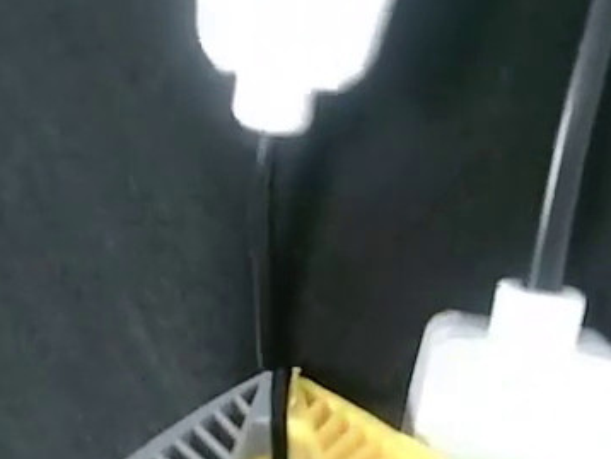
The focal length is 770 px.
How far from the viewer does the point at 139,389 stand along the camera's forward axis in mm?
112

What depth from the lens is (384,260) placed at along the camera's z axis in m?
0.11

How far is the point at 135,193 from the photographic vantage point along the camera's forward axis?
10.5cm

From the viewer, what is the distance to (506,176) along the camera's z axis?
0.10 meters

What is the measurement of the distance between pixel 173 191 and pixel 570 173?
52 millimetres

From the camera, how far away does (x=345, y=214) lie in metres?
0.11

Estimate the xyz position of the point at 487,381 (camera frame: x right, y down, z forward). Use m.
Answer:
(0.023, 0.019, 0.098)

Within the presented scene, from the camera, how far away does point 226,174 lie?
10.4cm

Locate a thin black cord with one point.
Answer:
(268,270)

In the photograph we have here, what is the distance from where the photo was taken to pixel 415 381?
0.345 ft

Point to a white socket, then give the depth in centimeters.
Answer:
(528, 413), 9.9 centimeters

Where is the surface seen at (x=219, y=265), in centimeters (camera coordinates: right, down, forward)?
(-1.2, 0.5, 10.7)

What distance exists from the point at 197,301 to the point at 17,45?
0.04 m

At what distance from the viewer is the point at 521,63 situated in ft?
0.33
